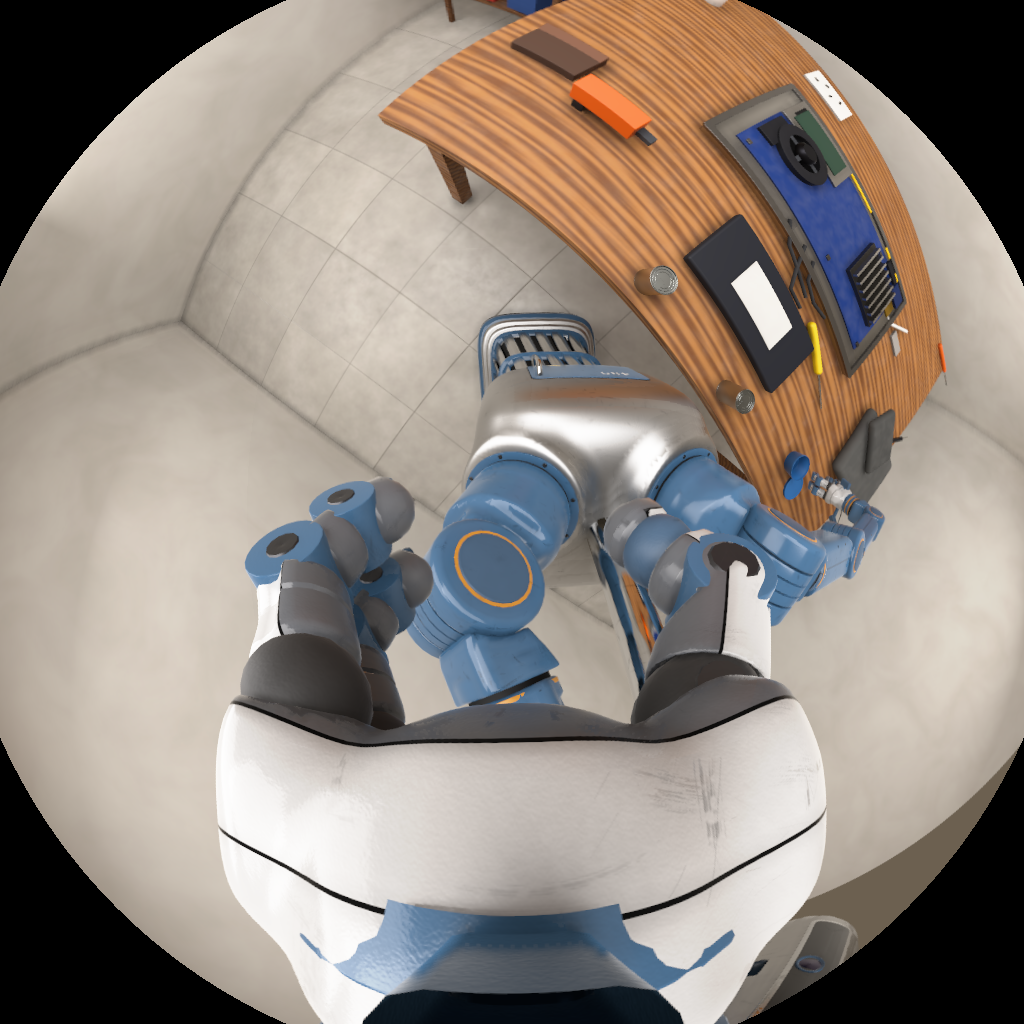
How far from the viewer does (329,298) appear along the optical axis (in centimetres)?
115.0

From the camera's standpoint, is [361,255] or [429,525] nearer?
[361,255]

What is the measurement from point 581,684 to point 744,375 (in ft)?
5.447

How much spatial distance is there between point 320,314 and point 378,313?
11.71 inches

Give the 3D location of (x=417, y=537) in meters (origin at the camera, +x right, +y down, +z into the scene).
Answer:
(-0.452, 0.122, 1.568)

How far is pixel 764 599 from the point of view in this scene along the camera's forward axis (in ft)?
0.203

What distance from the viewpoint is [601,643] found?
2147mm

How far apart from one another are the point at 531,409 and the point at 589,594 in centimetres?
199.0

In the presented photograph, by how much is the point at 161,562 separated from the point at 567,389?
1137mm

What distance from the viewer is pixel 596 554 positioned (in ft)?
1.380

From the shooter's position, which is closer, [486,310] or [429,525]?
[486,310]

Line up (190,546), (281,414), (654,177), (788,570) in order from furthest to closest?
(281,414), (190,546), (654,177), (788,570)

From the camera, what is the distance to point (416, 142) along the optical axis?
0.759 m

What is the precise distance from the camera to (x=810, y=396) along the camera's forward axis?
2.241 ft

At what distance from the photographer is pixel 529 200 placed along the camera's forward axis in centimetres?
47.2

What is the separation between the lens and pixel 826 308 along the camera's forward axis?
0.503 meters

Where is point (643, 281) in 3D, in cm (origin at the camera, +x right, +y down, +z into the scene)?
(26.1, -45.8, 52.5)

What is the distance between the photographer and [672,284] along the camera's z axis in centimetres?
49.9

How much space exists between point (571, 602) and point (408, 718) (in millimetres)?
1520

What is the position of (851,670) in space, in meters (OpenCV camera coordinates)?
(1.971, 0.920, 1.078)

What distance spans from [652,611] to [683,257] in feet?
2.401

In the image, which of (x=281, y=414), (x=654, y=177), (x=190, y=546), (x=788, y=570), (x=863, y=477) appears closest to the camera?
(x=788, y=570)
